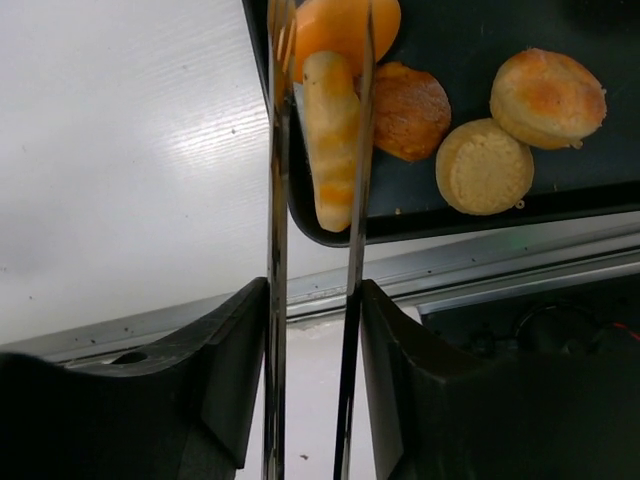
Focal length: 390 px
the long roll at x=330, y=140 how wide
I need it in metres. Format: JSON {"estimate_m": 0.032}
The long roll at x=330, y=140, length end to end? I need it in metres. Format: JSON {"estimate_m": 0.128}
